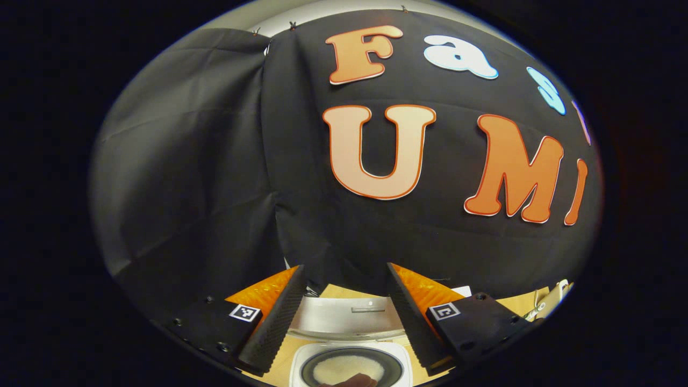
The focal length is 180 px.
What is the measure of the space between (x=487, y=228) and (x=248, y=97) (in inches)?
39.86

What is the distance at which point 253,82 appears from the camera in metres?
0.523

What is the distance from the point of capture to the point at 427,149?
0.393m

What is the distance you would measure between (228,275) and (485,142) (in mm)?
994

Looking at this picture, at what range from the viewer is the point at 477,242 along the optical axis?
0.386 m

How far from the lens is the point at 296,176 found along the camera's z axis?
691 mm

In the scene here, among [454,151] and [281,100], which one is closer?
[454,151]

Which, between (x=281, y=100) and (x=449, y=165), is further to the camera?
(x=281, y=100)

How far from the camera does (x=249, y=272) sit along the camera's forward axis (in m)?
0.609

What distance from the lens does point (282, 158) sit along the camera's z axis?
2.232ft

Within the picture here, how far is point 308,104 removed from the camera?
0.564 metres

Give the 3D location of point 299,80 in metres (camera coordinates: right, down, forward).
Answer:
(-0.186, -0.537, 0.535)

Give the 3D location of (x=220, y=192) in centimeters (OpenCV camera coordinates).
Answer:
(-44.0, -1.4, 49.5)

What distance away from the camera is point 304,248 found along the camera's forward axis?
32.17 inches

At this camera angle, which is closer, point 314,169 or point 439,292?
point 439,292

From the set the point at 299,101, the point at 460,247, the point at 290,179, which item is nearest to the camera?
the point at 460,247

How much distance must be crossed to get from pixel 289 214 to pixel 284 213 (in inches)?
1.18

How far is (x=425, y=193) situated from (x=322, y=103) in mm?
478

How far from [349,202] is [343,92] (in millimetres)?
426

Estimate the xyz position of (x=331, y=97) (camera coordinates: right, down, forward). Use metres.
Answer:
(-0.044, -0.378, 0.490)

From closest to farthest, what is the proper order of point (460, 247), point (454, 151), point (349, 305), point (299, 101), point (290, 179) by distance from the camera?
point (349, 305), point (454, 151), point (460, 247), point (299, 101), point (290, 179)

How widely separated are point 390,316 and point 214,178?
0.632 m

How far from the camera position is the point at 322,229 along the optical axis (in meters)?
0.758
